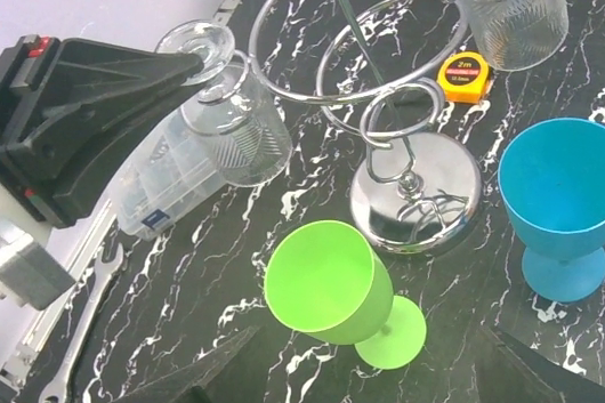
<question>Planning a pinch grasp on the yellow tape measure located at <465, 77>: how wide is it?</question>
<answer>5.7 cm</answer>
<question>Estimate the true distance between the yellow tape measure located at <465, 77> and the wrench located at <81, 337>.</question>
<answer>55.7 cm</answer>
<question>Looking at this photo, what's the depth of the wrench located at <81, 337>?</question>
<answer>61.2 cm</answer>
